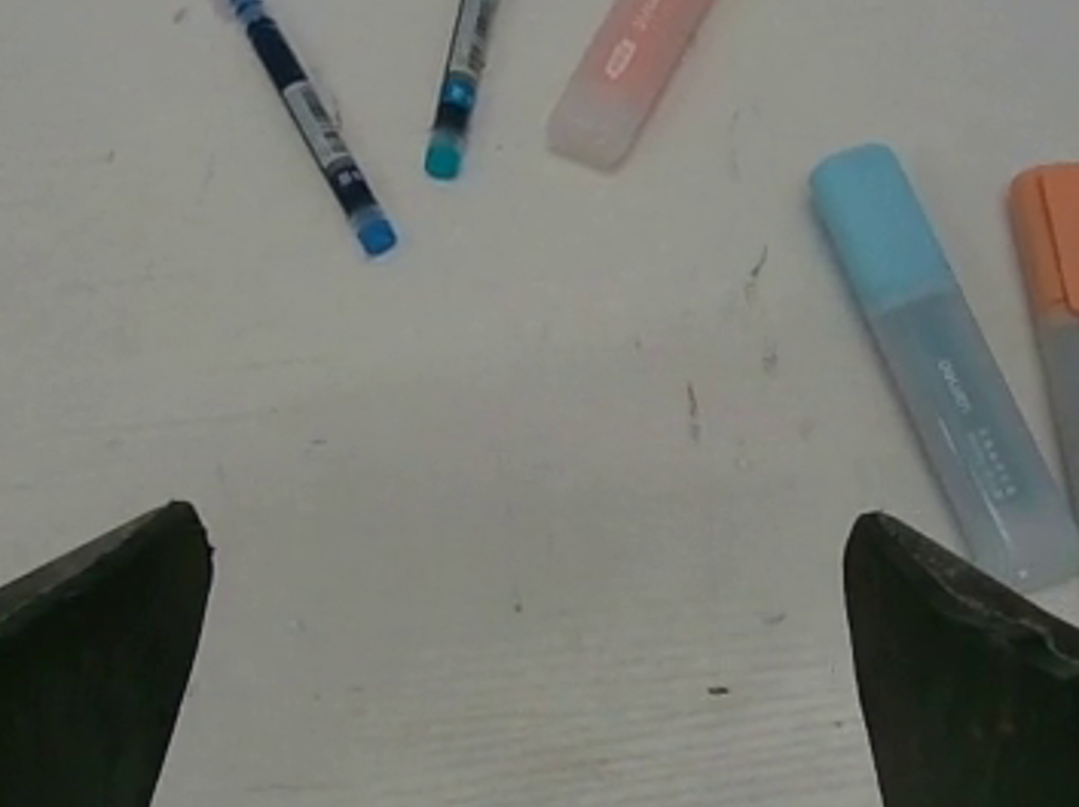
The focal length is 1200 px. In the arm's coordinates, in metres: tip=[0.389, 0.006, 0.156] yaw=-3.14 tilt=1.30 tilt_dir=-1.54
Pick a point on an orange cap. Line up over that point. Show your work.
Orange cap: pixel (1071, 255)
Spot straight below the gripper: (611, 726)
Error right in the image ≈ 0.115 m
Error up in the image ≈ 0.110 m
Image right, in the arm's axes = (cos(yaw), sin(yaw)) = (cos(-3.14), sin(-3.14)) = (-1.000, -0.002)
Image up, in the arm's axes = (-sin(yaw), cos(yaw)) = (0.002, -1.000)
Move = error right × image right + error up × image up = 0.115 × (-1.000, -0.002) + 0.110 × (0.002, -1.000) = (-0.115, -0.110) m
New position = tip + move = (0.389, 0.006) + (-0.115, -0.110) = (0.274, -0.104) m
Distance to move = √((-0.115)² + (-0.110)²) = 0.159 m
Lined up already (within 0.02 m)? 0.159 ≥ 0.02, so no
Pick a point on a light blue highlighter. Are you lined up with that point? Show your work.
Light blue highlighter: pixel (970, 423)
Spot straight below the gripper: (611, 726)
Error right in the image ≈ 0.086 m
Error up in the image ≈ 0.067 m
Image right, in the arm's axes = (cos(yaw), sin(yaw)) = (cos(-3.14), sin(-3.14)) = (-1.000, -0.002)
Image up, in the arm's axes = (-sin(yaw), cos(yaw)) = (0.002, -1.000)
Move = error right × image right + error up × image up = 0.086 × (-1.000, -0.002) + 0.067 × (0.002, -1.000) = (-0.086, -0.067) m
New position = tip + move = (0.389, 0.006) + (-0.086, -0.067) = (0.303, -0.061) m
Distance to move = √((-0.086)² + (-0.067)²) = 0.109 m
Lined up (within 0.02 m)? 0.109 ≥ 0.02, so no
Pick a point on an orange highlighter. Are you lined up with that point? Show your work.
Orange highlighter: pixel (615, 87)
Spot straight below the gripper: (611, 726)
Error right in the image ≈ 0.002 m
Error up in the image ≈ 0.168 m
Image right, in the arm's axes = (cos(yaw), sin(yaw)) = (cos(-3.14), sin(-3.14)) = (-1.000, -0.002)
Image up, in the arm's axes = (-sin(yaw), cos(yaw)) = (0.002, -1.000)
Move = error right × image right + error up × image up = 0.002 × (-1.000, -0.002) + 0.168 × (0.002, -1.000) = (-0.002, -0.168) m
New position = tip + move = (0.389, 0.006) + (-0.002, -0.168) = (0.387, -0.162) m
Distance to move = √((-0.002)² + (-0.168)²) = 0.168 m
Lined up (within 0.02 m)? 0.168 ≥ 0.02, so no
